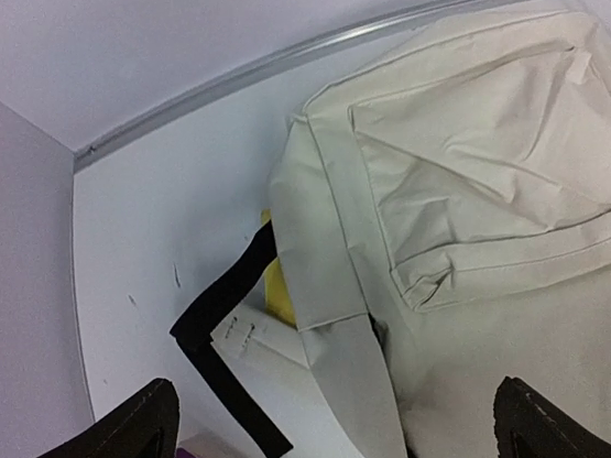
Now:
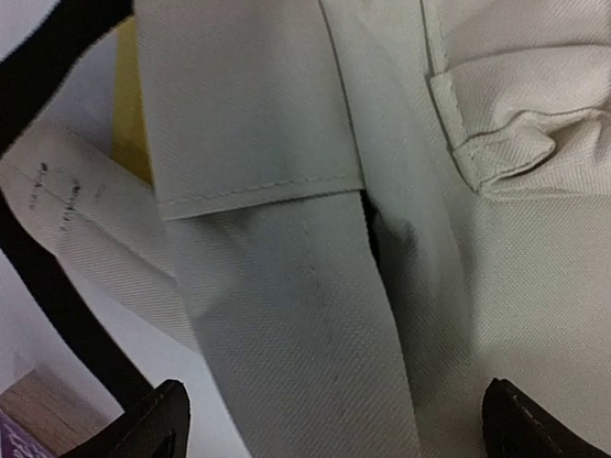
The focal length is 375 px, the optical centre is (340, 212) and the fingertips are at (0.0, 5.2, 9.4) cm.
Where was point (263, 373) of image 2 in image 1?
[340, 387]
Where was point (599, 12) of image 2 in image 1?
[446, 230]
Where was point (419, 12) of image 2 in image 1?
[384, 246]
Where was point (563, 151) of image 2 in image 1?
[440, 287]
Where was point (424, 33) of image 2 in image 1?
[387, 254]
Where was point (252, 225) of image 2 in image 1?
[332, 329]
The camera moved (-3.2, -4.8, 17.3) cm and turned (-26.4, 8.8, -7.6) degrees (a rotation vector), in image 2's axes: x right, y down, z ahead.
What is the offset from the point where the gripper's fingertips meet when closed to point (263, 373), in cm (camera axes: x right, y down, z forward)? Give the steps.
Match in image 1: (340, 387)
Lens distortion: too large to triangulate
Depth by eye ≈ 7.9 cm
Right of the camera ≈ -1.8 cm
Down from the camera ≈ 3.7 cm
From the fingertips = (right, down, depth) - fingertips = (-1.8, 3.7, 7.9) - (0.0, 5.2, 9.4) = (-1.8, -1.5, -1.5) cm
If I closed now, would that point be between the fingertips? no
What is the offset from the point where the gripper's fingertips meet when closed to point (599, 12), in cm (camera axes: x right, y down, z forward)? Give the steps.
Match in image 1: (446, 230)
Lens distortion: too large to triangulate
Depth by eye ≈ 8.0 cm
Right of the camera ≈ 7.5 cm
Down from the camera ≈ -5.8 cm
From the fingertips = (right, down, depth) - fingertips = (7.5, -5.8, 8.0) - (0.0, 5.2, 9.4) = (7.5, -11.0, -1.4) cm
If I closed now, would that point be between the fingertips? no
